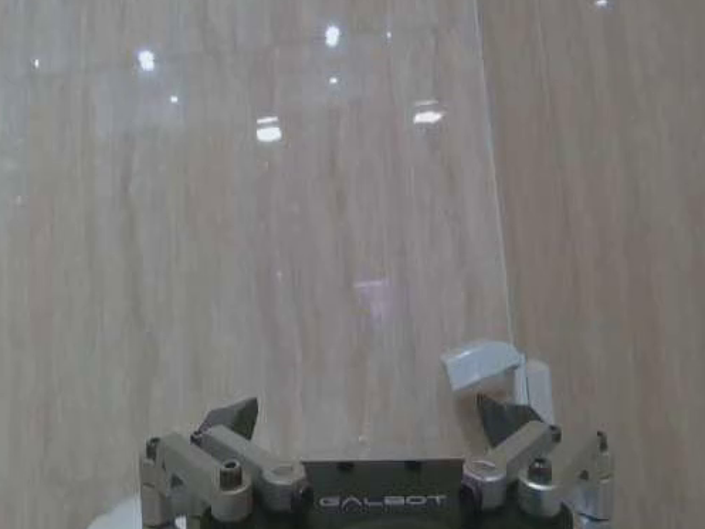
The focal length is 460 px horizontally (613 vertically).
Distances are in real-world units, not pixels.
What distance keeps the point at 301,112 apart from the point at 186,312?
354mm

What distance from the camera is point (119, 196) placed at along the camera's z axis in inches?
34.16

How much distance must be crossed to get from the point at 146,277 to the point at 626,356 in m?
0.771

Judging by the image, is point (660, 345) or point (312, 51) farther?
point (312, 51)

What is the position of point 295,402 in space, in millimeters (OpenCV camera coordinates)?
(-102, 186, 824)

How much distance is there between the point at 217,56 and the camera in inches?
35.14

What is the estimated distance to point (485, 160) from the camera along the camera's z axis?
0.810 meters

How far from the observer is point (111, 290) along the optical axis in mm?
851

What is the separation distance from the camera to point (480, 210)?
2.602ft

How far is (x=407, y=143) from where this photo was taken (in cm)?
83.9

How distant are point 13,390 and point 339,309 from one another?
605 mm

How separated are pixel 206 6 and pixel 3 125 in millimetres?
429

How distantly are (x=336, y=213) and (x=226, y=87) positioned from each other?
11.39 inches

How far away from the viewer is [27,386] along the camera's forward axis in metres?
0.826

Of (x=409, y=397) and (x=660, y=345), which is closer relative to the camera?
(x=660, y=345)

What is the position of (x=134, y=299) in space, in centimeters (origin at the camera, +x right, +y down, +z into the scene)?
(-40.6, 5.0, 84.9)

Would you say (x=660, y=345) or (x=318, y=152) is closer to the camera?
(x=660, y=345)

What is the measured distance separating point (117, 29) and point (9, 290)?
1.399ft

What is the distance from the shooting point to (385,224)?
0.815m

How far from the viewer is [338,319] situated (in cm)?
83.2

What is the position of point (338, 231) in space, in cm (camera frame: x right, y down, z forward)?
(-2.6, -4.4, 83.7)
